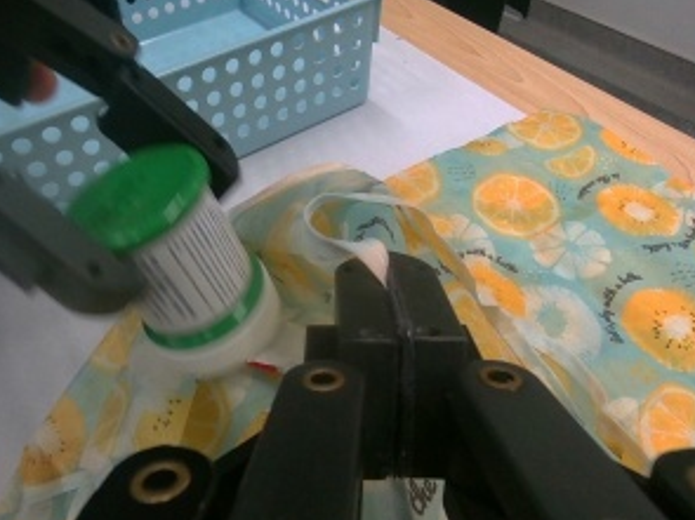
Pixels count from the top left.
which is nearer, the bag at pixel column 590, row 238 or the point at column 17, row 22
1: the point at column 17, row 22
2: the bag at pixel column 590, row 238
1
Okay, the point at column 76, row 295 versus the point at column 597, row 485: which one's closer to the camera?
1: the point at column 76, row 295
2: the point at column 597, row 485
2
What depth does the camera see the point at column 272, row 481 at?
1: 100 mm
2: 28 mm
3: 53 mm
4: 189 mm
3
